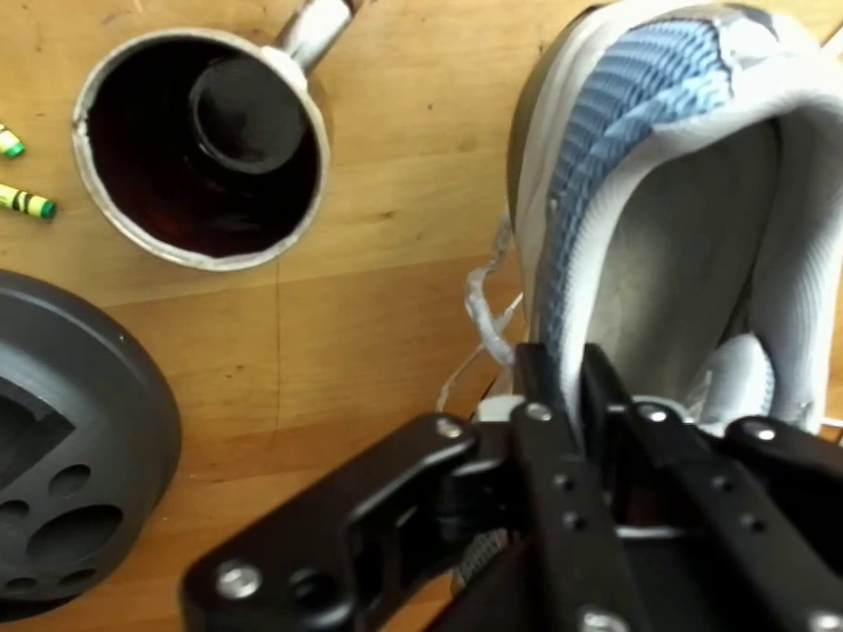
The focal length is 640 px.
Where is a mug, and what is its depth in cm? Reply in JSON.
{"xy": [201, 130], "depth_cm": 26.6}
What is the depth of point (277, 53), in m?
0.187
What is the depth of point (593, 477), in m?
0.100
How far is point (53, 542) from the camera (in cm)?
28.2
